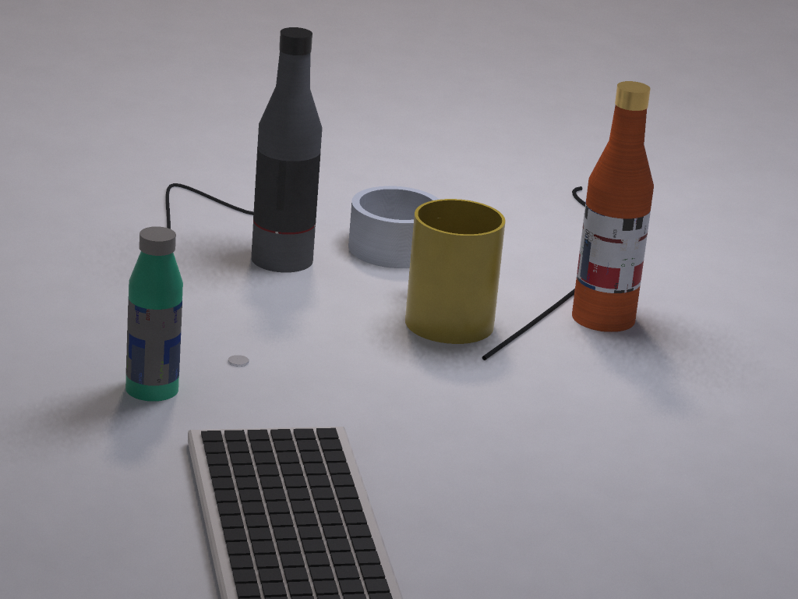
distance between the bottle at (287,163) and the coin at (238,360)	0.2 m
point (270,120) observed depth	2.1 m
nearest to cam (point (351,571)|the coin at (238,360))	point (351,571)
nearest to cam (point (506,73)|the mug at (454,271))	the mug at (454,271)
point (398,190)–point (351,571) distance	0.7 m
